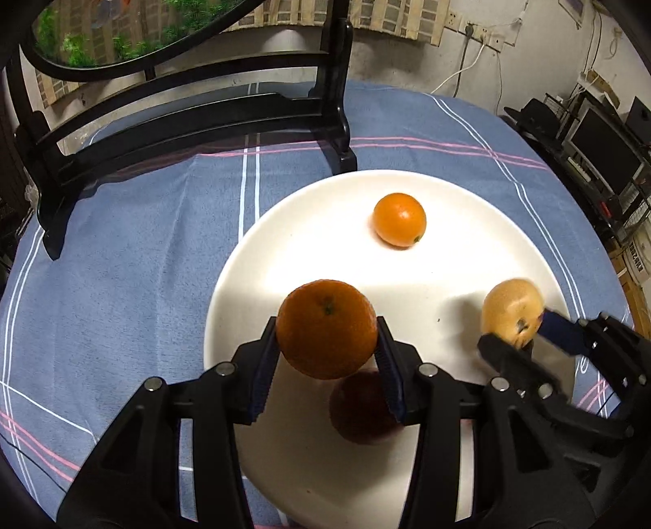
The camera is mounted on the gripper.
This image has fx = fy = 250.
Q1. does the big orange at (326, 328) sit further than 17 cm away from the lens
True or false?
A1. False

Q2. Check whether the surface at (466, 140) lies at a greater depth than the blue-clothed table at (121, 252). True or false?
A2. True

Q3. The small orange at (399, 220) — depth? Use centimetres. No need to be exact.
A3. ~16 cm

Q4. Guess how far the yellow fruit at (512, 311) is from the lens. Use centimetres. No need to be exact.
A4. ~10 cm

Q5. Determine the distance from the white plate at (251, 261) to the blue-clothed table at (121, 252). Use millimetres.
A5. ~125 mm

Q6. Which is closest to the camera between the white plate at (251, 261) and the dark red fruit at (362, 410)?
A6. The dark red fruit

